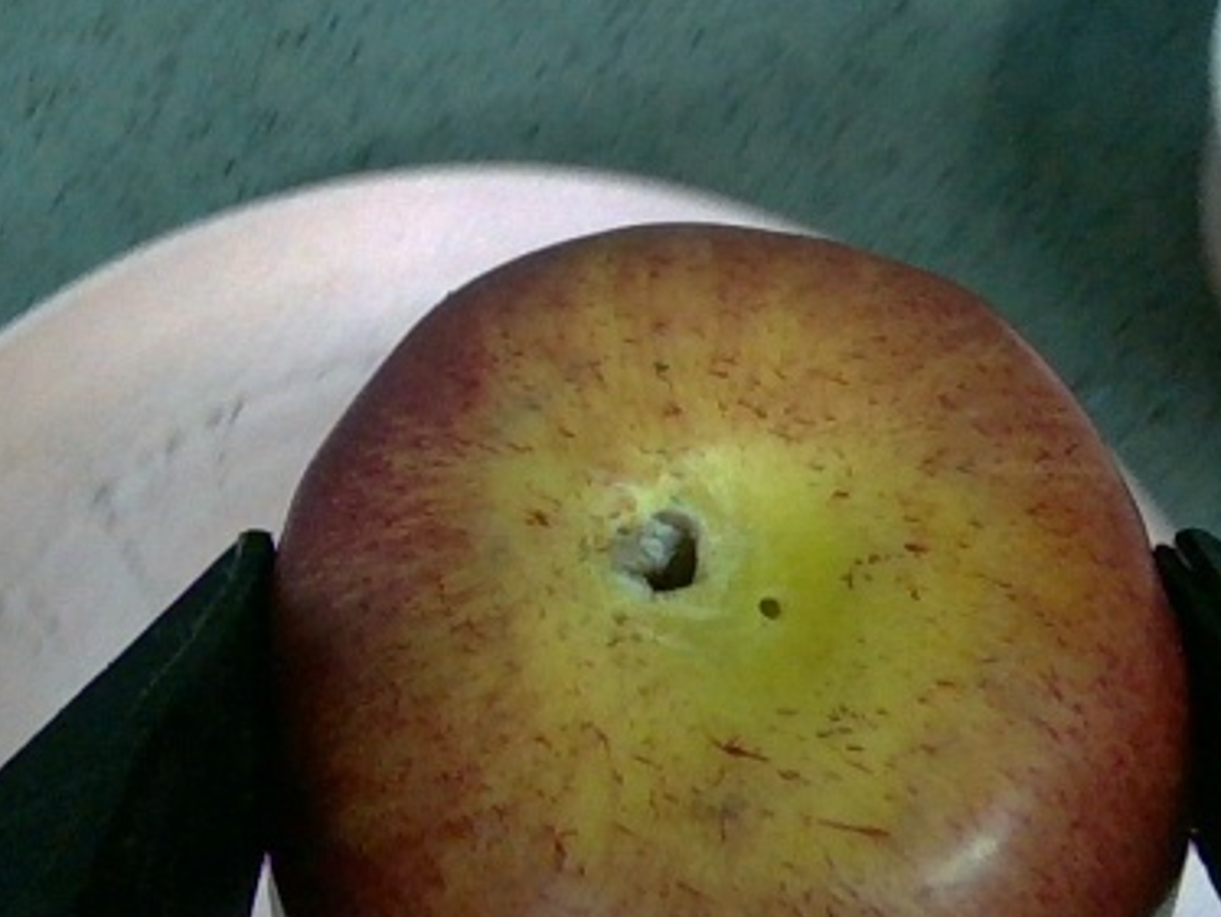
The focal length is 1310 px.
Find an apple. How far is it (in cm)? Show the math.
Location: (732, 667)
Endpoints: (272, 649), (1180, 649)
Size in pixels = 1180 − 272 = 908 px
True size ≈ 6.0 cm
Distance = focal length × true size / size in pixels = 1310 × 6.0 / 908 = 8.7 cm
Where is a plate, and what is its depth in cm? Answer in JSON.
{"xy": [21, 520], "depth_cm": 21.0}
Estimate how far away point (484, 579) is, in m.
0.083
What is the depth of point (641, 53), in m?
0.252
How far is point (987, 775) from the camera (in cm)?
7.6
